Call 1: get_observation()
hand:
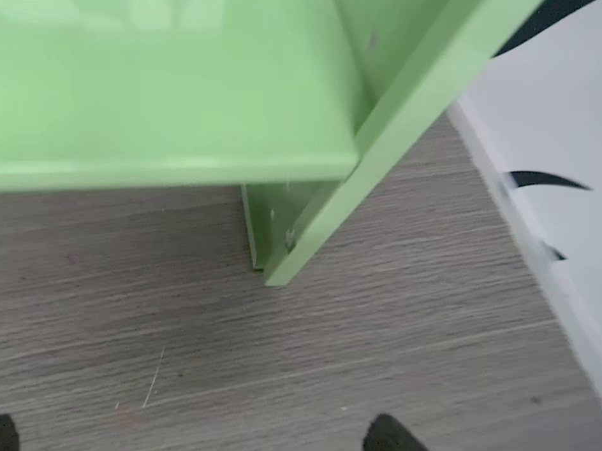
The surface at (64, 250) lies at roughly 22 cm from the camera.
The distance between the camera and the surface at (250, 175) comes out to 13 cm.
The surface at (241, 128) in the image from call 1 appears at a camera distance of 13 cm.
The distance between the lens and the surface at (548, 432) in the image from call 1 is 27 cm.
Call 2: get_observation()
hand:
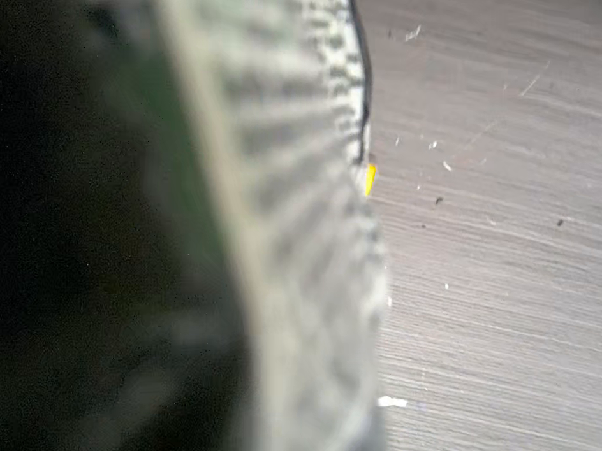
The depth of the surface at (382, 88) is 31 cm.
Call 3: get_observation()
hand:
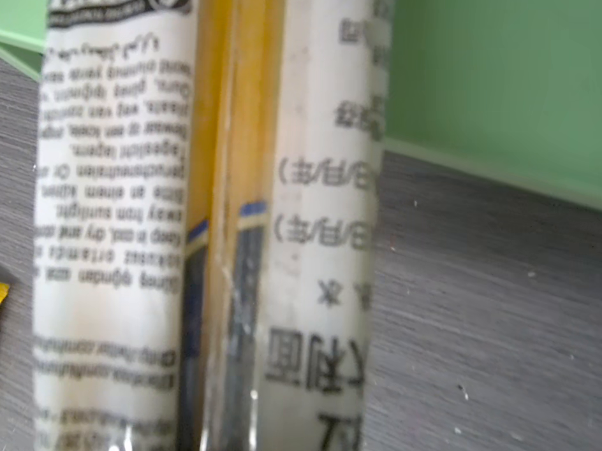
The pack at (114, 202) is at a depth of 6 cm.
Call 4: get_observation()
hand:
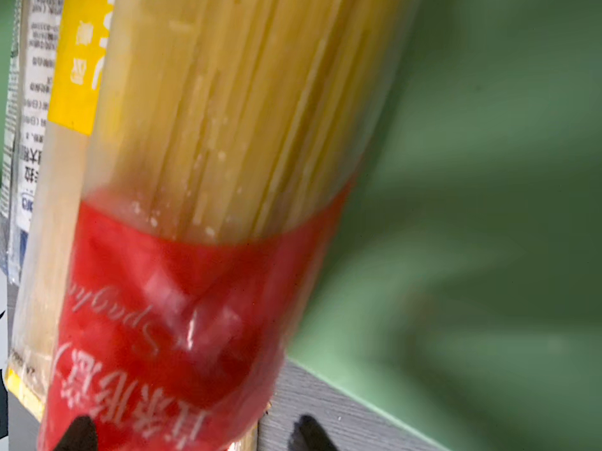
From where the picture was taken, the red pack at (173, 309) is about 9 cm away.
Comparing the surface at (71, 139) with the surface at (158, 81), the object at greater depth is the surface at (71, 139).
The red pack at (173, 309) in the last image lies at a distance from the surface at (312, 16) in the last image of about 6 cm.
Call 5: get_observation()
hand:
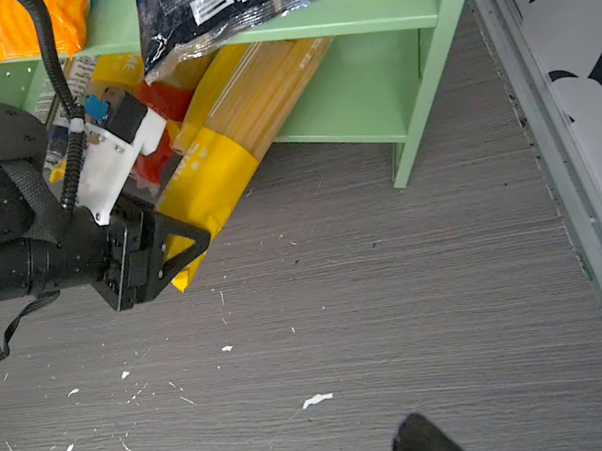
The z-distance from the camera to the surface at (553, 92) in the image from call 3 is 11 cm.
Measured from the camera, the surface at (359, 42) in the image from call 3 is 6 cm away.
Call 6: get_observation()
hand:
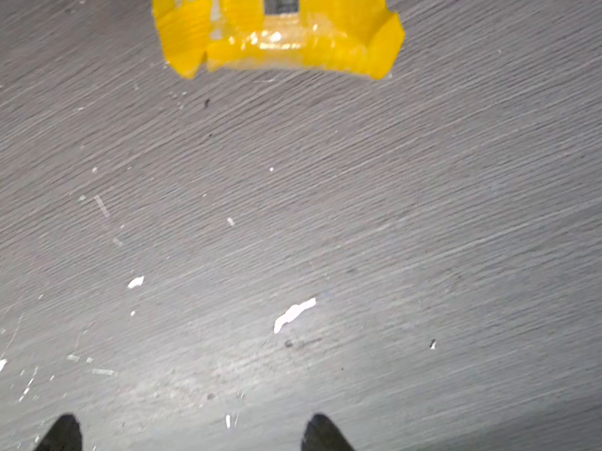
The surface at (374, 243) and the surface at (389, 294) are 3 cm apart.
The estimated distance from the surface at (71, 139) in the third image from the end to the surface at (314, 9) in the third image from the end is 10 cm.
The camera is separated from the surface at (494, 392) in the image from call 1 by 27 cm.
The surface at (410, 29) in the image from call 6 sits 27 cm from the camera.
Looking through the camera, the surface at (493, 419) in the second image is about 38 cm away.
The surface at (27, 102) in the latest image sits 26 cm from the camera.
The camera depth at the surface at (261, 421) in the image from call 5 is 49 cm.
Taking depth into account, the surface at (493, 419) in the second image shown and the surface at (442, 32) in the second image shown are 27 cm apart.
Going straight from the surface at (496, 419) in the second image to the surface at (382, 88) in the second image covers 25 cm.
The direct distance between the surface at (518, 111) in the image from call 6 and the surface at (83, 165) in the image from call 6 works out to 27 cm.
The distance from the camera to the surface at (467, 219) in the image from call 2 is 35 cm.
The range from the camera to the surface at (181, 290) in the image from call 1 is 23 cm.
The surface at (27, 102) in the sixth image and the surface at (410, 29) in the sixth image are 26 cm apart.
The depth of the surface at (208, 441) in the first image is 21 cm.
